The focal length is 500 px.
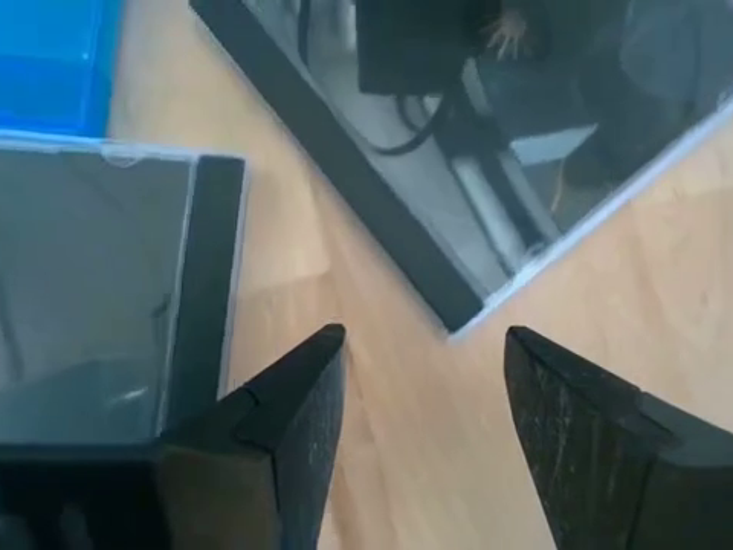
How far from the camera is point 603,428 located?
0.218 ft

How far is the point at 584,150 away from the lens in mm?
153

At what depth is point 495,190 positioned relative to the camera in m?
0.150

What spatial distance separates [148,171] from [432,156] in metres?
0.084

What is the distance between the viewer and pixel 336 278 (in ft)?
0.470

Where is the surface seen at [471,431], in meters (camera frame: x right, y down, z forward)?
(0.029, 0.044, 0.138)

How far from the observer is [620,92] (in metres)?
0.157

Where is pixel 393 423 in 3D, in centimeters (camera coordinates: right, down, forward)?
(0.8, 4.1, 13.7)

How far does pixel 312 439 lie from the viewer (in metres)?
0.076

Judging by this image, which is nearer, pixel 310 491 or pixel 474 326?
pixel 310 491

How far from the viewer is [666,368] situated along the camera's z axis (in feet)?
0.470

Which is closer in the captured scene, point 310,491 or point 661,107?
point 310,491

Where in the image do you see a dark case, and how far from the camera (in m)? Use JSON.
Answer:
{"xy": [503, 145], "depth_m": 0.152}

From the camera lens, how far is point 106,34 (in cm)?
14.8

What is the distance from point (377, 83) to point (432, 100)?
18 mm

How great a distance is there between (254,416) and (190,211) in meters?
0.093

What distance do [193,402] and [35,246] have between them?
6.3cm
